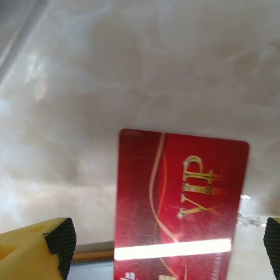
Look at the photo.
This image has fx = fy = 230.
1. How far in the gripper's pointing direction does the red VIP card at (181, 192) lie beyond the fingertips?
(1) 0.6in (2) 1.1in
1
